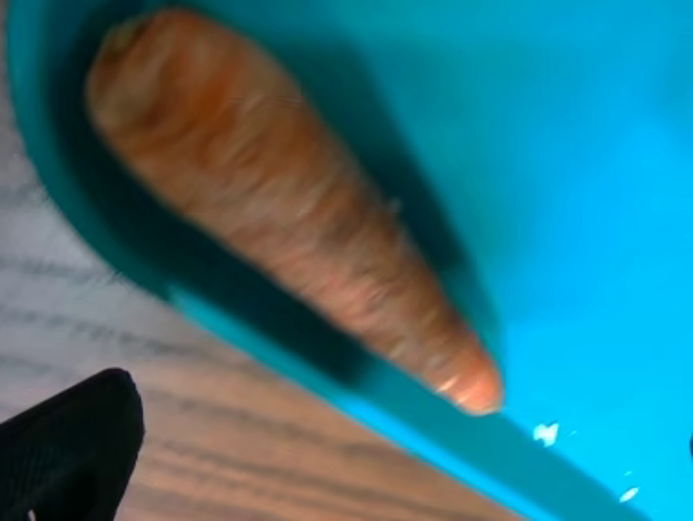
**Question:** Determine the displacement, expressed in the gripper frame, that brings the fingertips to the carrot near (208,123).
[a] right 0.028 metres / down 0.045 metres / forward 0.006 metres [b] left 0.028 metres / down 0.045 metres / forward 0.006 metres [c] right 0.028 metres / up 0.045 metres / forward 0.006 metres [d] left 0.028 metres / up 0.045 metres / forward 0.006 metres
**Answer:** [d] left 0.028 metres / up 0.045 metres / forward 0.006 metres

**Question:** Is the large teal tray near (648,61) left or right of the gripper, and by how much?
[a] right 0.050 metres [b] left 0.050 metres
**Answer:** [a] right 0.050 metres

**Question:** How far must the jaws travel forward to reach the level of the large teal tray near (648,61)?
[a] 0.118 metres [b] 0.056 metres
**Answer:** [b] 0.056 metres

**Question:** Given the wrist camera frame, should the end effector be moved up or down to point directly at the large teal tray near (648,61)?
[a] up [b] down
**Answer:** [a] up

